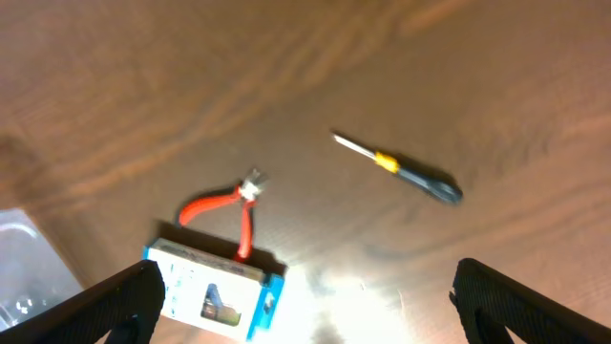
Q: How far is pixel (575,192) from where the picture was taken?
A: 329mm
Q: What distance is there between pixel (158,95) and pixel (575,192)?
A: 454mm
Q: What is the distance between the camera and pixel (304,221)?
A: 336mm
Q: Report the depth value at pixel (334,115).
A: 322mm
